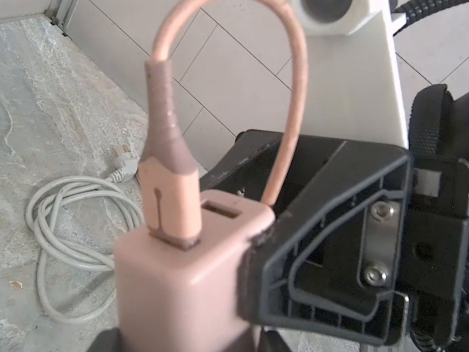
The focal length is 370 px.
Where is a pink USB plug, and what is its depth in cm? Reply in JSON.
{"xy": [190, 343], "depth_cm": 8.2}
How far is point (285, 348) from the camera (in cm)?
8.4
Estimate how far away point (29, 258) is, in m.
0.365
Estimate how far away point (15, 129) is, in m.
0.458
